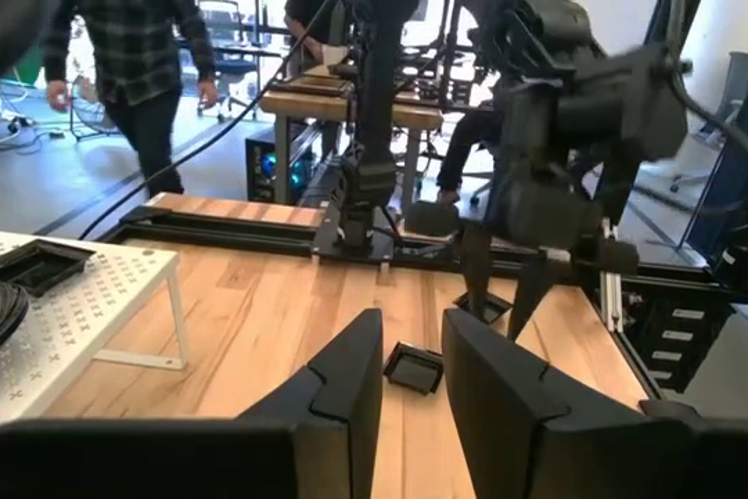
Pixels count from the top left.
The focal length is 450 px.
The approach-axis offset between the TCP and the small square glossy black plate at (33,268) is 249 millimetres.
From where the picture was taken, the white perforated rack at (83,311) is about 334 millimetres away.
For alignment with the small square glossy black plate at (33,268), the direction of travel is left.
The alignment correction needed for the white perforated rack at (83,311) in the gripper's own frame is 229 millimetres to the left and 99 millimetres down.
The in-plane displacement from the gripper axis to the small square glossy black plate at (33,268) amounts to 297 millimetres to the left and 83 millimetres down.
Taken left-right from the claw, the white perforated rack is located 229 millimetres to the left.
